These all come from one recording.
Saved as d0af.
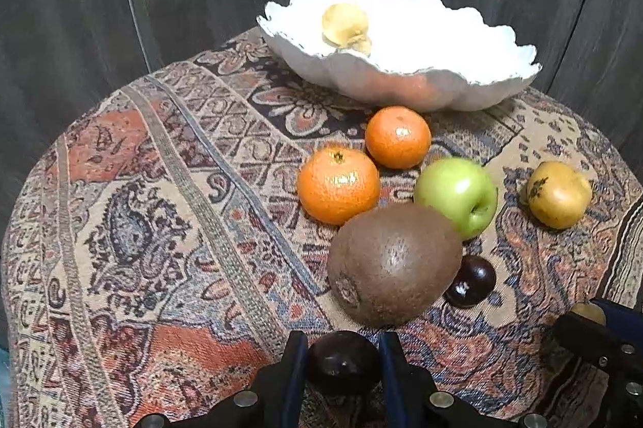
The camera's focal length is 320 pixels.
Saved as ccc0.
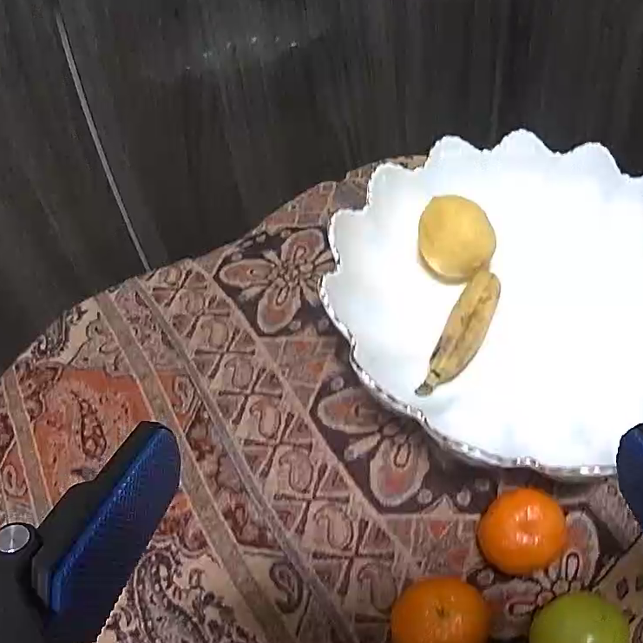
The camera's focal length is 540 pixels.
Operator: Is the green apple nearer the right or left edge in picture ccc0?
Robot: right
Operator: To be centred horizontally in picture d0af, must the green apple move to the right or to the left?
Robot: left
